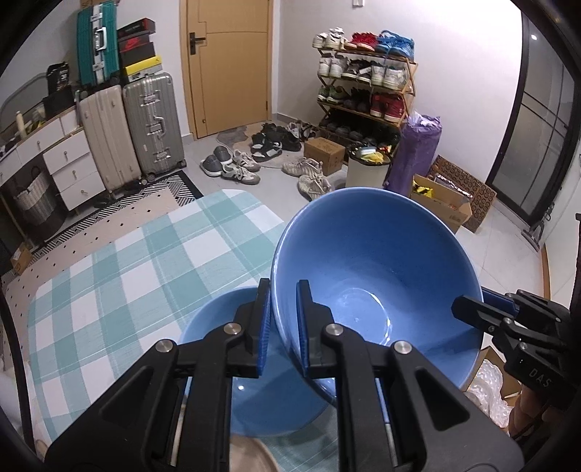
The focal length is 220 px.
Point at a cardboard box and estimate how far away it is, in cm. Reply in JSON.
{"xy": [321, 150], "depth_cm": 167.6}
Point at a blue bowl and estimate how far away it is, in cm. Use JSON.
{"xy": [376, 257], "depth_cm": 20.8}
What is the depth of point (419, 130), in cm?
115.3
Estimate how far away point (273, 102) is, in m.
2.630
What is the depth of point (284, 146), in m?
2.017
